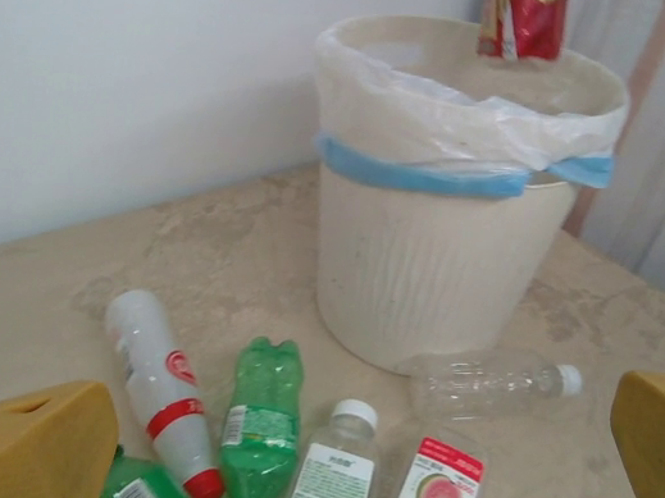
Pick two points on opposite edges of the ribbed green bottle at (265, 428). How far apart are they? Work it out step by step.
Real span ≈ 5.8 cm
Edge pixels: (225, 426), (299, 430)
Apparent span = √((299 - 225)² + (430 - 426)²) = 74 px
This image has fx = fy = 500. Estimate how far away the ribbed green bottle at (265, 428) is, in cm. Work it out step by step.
Depth = focal length × real span / apparent span = 500 × 5.8 / 74 = 39.2 cm
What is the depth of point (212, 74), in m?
0.674
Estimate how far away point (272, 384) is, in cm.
41.5
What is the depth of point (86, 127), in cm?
61.1
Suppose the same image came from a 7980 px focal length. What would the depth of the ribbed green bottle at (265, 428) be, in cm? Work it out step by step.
Depth = focal length × real span / apparent span = 7980 × 5.8 / 74 = 625.5 cm
